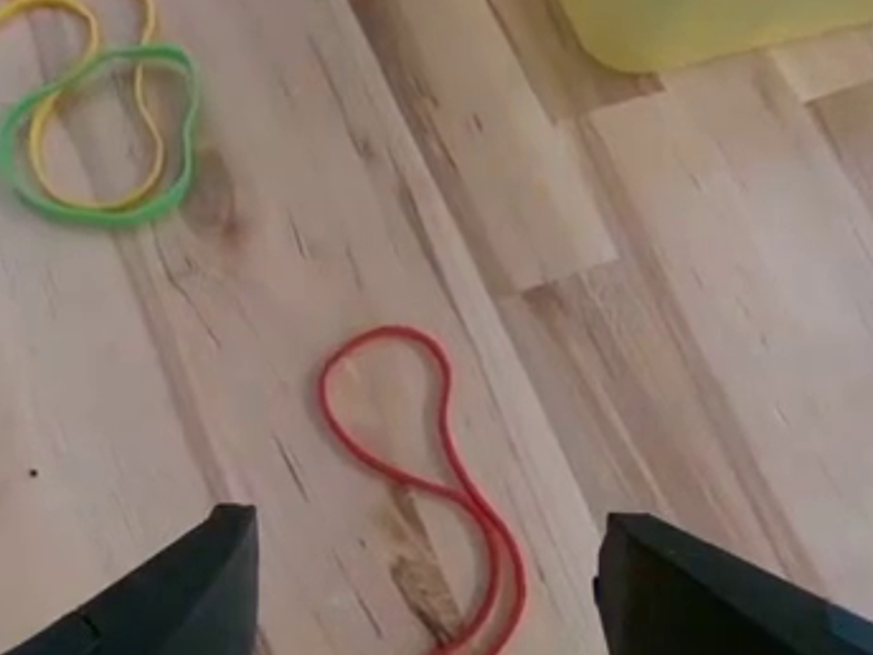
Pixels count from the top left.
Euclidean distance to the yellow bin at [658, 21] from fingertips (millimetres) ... 195
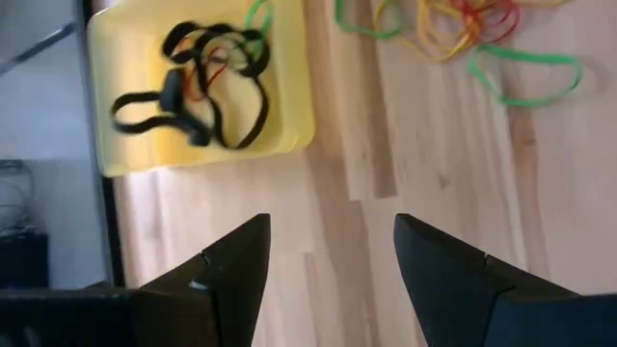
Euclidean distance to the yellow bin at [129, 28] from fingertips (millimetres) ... 409
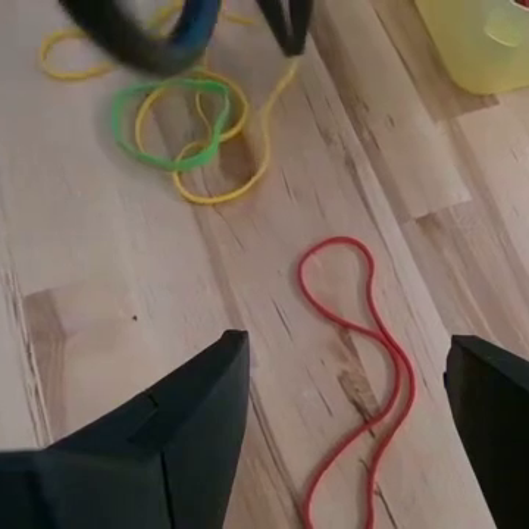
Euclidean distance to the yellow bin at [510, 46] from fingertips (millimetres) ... 187
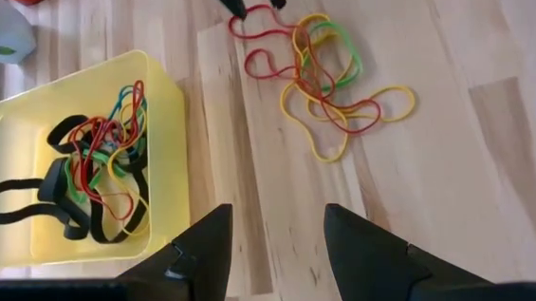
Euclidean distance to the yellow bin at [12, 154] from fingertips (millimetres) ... 426
